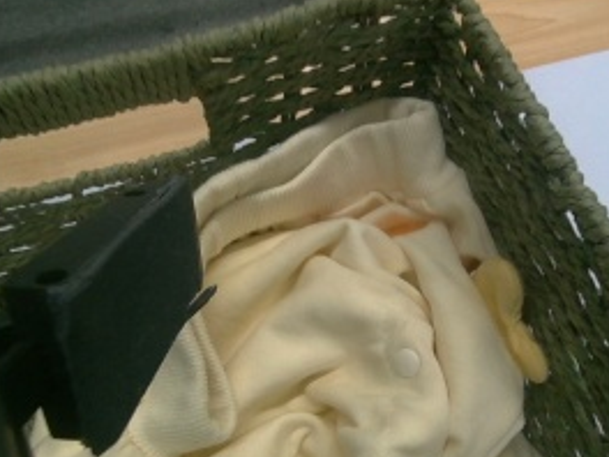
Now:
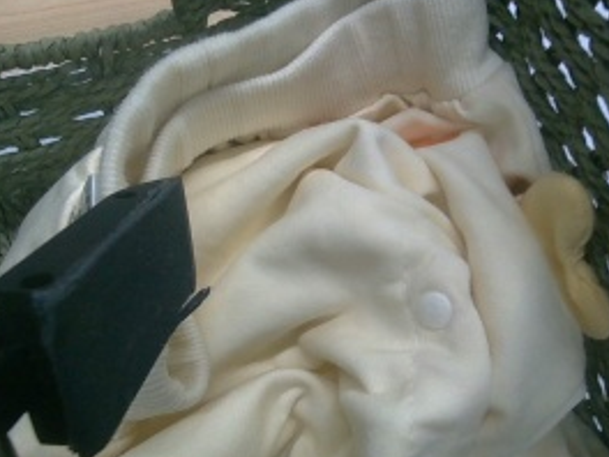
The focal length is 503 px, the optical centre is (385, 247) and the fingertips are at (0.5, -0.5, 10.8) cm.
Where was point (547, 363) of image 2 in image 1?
[493, 401]
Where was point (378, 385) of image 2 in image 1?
[365, 421]
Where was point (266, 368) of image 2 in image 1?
[280, 411]
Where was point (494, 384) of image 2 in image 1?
[452, 418]
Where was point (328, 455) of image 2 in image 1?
out of view
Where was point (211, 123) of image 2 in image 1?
[237, 222]
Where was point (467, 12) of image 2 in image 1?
[426, 138]
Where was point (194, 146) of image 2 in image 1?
[225, 239]
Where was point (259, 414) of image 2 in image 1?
[275, 448]
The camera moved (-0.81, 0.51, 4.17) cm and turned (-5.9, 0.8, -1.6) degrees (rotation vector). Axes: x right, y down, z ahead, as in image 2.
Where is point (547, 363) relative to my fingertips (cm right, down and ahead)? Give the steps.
Match in image 1: (493, 401)
Lens distortion: small
Corrected for the turn = (493, 401) rotated by (5.9, -0.8, 1.6) degrees = (479, 348)
Parallax in x = 479 − 547 = -68 px
Pixels from centre = 479 − 385 = 94 px
Depth = (focal length × move right − pixels from centre × move ahead) ÷ parallax = (503 × (-0.81) − 94 × 4.17) ÷ (-68) = (-407.43 − 391.98) ÷ (-68) = -799.41 ÷ (-68) = 11.8 cm
Right of the camera = (x − centre x) × depth ÷ focal length = (547 − 385) × 11.8 ÷ 503 = 3.8 cm
Down from the camera = (y − centre y) × depth ÷ focal length = (363 − 247) × 11.8 ÷ 503 = 2.7 cm
Offset = (right, down, depth) − fingertips = (3.8, 2.7, 11.8) − (0.5, -0.5, 10.8) = (3.3, 3.2, 1.0) cm
Between the fingers? no
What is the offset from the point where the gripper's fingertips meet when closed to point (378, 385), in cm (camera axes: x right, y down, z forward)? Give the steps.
Match in image 1: (365, 421)
Lens distortion: small
Corrected for the turn = (365, 421) rotated by (5.9, -0.8, 1.6) degrees = (355, 364)
Parallax in x = 355 − 378 = -23 px
Pixels from centre = 355 − 385 = -30 px
Depth = (focal length × move right − pixels from centre × move ahead) ÷ parallax = (503 × (-0.81) − (-30) × 4.17) ÷ (-23) = (-407.43 − (-125.1)) ÷ (-23) = -282.33 ÷ (-23) = 12.3 cm
Right of the camera = (x − centre x) × depth ÷ focal length = (378 − 385) × 12.3 ÷ 503 = -0.2 cm
Down from the camera = (y − centre y) × depth ÷ focal length = (385 − 247) × 12.3 ÷ 503 = 3.4 cm
Offset = (right, down, depth) − fingertips = (-0.2, 3.4, 12.3) − (0.5, -0.5, 10.8) = (-0.7, 3.9, 1.5) cm
Between the fingers? no
